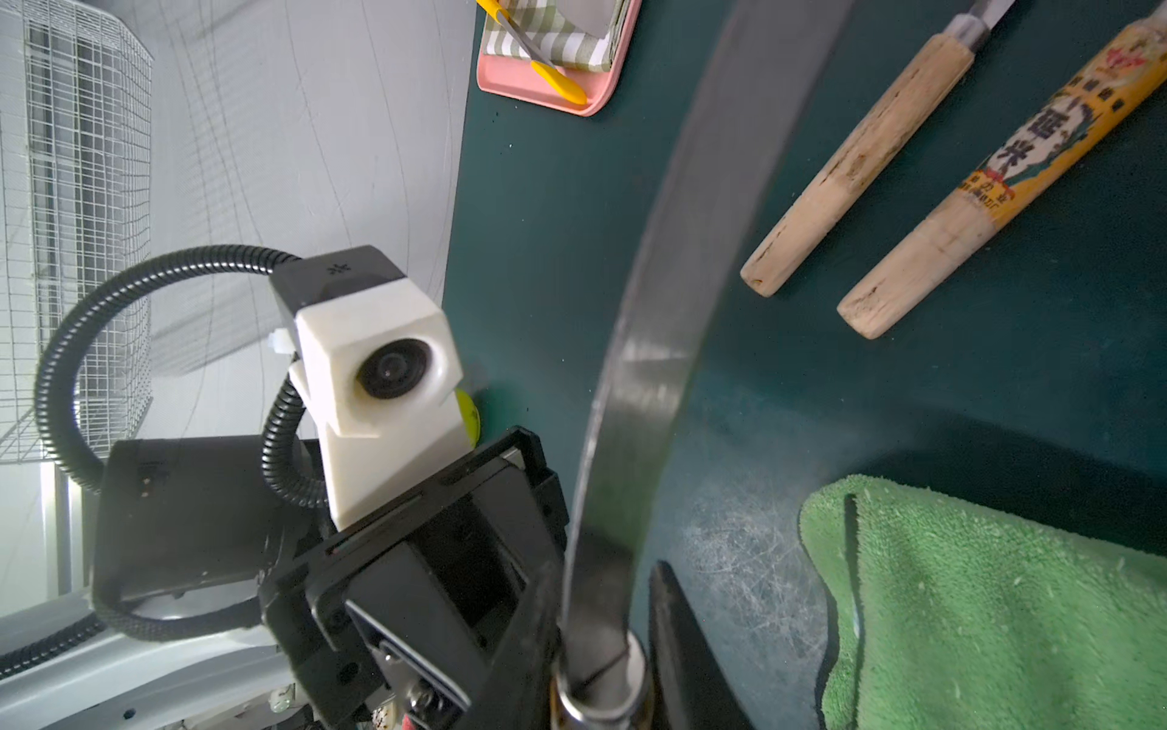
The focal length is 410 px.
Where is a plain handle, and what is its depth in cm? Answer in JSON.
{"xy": [942, 62], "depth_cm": 17.8}
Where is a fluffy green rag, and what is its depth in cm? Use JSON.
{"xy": [1003, 625], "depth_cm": 13.4}
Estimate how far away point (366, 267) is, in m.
0.113
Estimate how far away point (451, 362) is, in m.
0.115
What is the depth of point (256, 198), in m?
0.523
